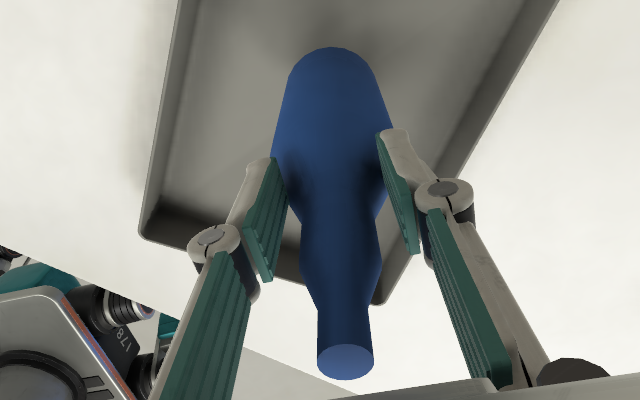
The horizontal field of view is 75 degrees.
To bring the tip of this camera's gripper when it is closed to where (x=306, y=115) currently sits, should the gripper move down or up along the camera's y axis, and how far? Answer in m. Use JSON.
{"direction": "up", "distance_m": 0.035}

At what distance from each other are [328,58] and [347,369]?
0.202 metres

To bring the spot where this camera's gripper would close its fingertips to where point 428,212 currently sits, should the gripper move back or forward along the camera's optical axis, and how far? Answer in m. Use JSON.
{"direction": "back", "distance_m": 0.055}

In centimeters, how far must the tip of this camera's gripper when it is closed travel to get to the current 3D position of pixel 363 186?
1.3

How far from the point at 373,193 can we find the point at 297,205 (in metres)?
0.033

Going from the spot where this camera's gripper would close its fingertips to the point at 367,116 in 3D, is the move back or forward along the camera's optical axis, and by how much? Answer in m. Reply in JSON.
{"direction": "forward", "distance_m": 0.026}

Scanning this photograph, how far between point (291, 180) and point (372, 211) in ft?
0.131

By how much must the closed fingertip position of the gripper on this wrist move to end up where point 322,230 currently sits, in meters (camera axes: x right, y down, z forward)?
(-0.004, 0.016, -0.026)

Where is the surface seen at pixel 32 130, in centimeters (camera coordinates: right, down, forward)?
(-26.0, -6.3, 38.0)

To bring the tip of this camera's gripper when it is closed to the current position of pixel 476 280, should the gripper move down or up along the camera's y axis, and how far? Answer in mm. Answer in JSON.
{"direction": "down", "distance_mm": 22}

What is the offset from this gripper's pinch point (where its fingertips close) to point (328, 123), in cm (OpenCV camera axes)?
(-0.1, -3.0, 1.9)

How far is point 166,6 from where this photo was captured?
0.329 m

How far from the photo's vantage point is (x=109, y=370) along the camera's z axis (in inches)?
33.27

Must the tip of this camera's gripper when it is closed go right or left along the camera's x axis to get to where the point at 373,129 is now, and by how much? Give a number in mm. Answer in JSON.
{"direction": "right", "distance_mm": 20}

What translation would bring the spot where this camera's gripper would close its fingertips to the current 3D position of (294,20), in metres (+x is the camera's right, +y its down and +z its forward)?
(-0.025, -0.136, 0.158)

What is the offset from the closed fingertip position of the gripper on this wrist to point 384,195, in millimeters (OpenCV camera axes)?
(25, 3, 19)

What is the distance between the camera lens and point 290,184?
0.188 m

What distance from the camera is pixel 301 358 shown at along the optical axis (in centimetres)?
51.7

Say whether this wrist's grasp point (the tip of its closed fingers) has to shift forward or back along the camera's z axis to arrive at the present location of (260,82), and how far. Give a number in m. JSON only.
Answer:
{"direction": "forward", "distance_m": 0.181}

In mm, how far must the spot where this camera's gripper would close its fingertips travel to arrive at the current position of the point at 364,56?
206
